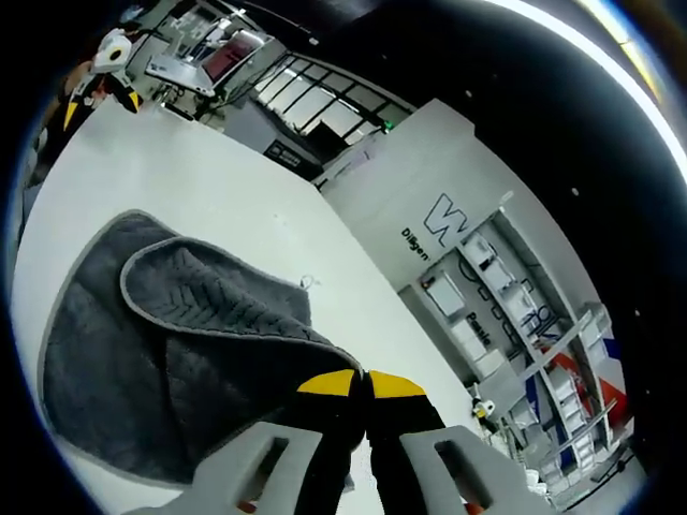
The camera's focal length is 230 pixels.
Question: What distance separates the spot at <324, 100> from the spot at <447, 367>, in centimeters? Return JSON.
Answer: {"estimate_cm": 513.9}

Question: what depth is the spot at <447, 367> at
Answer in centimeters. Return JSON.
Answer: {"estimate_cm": 89.1}

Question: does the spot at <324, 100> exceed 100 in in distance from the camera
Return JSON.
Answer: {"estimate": true}

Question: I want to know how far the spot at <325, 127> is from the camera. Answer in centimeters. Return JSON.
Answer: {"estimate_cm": 348.6}

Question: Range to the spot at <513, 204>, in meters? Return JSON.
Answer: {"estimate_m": 2.193}

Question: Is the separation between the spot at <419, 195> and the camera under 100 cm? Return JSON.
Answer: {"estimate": false}

